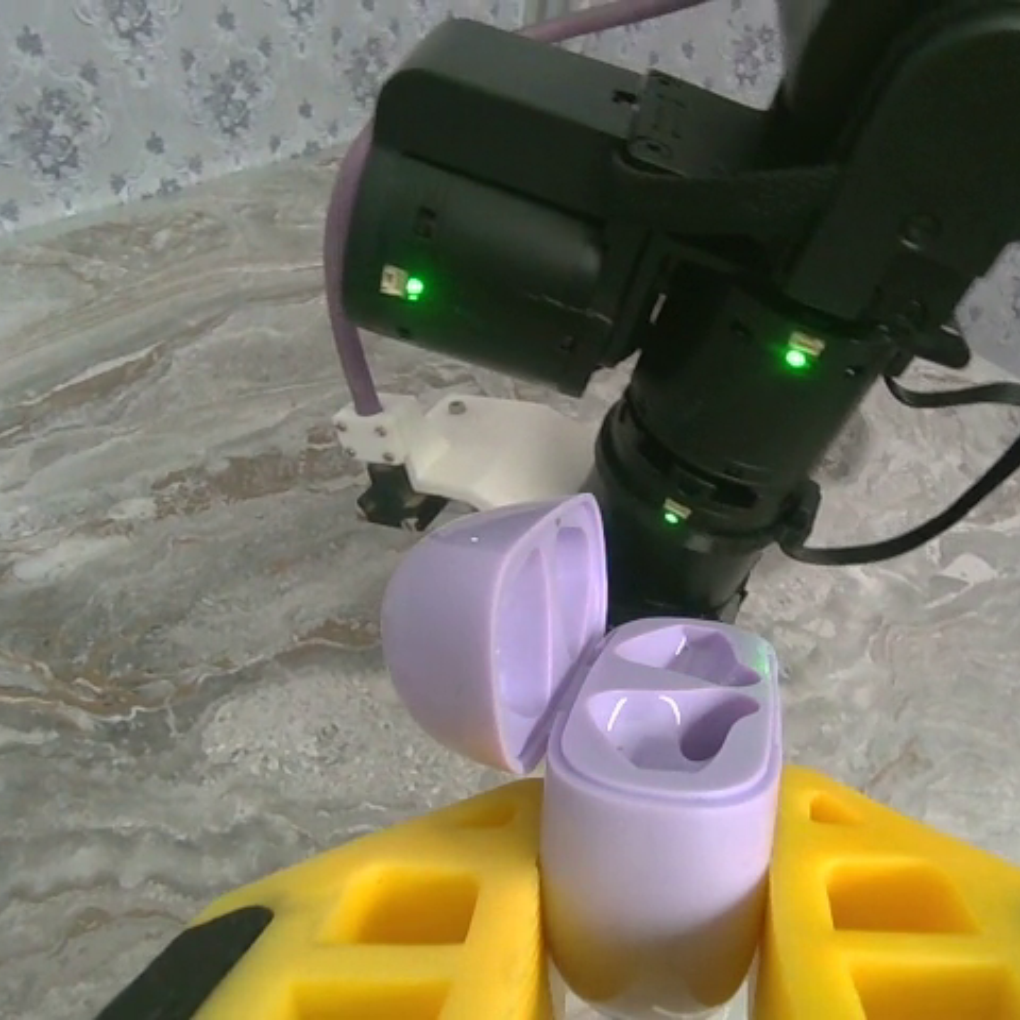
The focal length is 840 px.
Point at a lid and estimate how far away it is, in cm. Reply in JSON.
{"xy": [481, 638], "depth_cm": 6.6}
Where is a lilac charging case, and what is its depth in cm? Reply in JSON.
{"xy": [661, 819], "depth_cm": 5.9}
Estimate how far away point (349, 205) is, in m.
0.169
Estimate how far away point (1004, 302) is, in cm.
65.5
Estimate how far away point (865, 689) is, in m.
0.372
